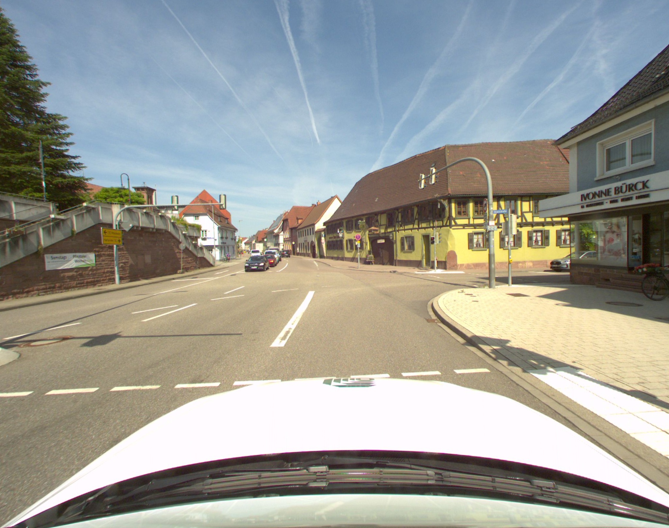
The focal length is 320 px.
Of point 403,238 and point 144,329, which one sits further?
point 403,238

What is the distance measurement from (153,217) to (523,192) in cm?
3135

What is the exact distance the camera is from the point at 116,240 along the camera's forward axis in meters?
20.9

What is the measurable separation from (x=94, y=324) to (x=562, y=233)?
33.6 meters

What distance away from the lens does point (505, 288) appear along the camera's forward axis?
12684mm

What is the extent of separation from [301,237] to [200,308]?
6019cm

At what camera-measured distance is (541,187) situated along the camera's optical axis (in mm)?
27810

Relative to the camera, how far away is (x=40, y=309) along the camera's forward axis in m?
12.1

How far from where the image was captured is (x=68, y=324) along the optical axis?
8046 millimetres

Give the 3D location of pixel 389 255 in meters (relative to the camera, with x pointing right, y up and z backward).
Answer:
(6.28, 0.93, -35.27)

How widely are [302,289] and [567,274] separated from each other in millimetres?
12289

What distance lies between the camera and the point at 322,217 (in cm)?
5753

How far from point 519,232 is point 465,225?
5384 millimetres

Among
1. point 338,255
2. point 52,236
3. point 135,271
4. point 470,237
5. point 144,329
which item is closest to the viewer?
point 144,329

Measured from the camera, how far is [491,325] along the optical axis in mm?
6454

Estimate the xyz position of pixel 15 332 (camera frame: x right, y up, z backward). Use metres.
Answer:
(-7.10, -1.49, -7.31)

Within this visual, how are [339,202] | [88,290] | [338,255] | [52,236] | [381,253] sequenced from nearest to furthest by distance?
[52,236] → [88,290] → [381,253] → [338,255] → [339,202]

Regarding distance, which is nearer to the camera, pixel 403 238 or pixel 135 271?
pixel 135 271

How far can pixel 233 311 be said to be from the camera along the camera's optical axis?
373 inches

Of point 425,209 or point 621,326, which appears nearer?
point 621,326

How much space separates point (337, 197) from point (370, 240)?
23.3 metres

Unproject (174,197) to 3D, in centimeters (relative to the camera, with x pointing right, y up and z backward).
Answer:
(-1076, 445, -2160)

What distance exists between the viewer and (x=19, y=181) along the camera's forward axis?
21.7m
